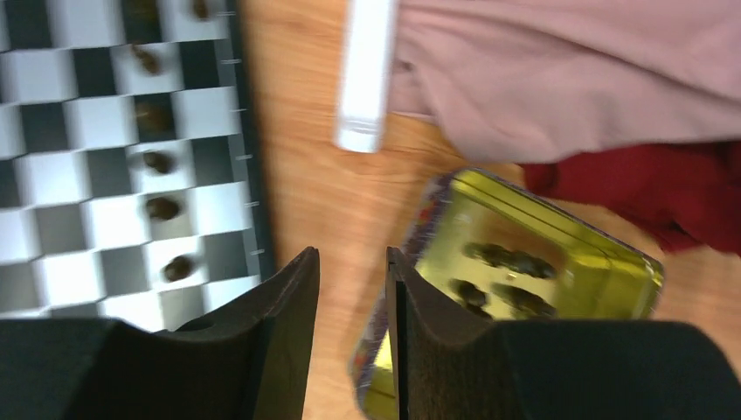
fingertips → the yellow tin seen at [559, 246]: 9 inches.
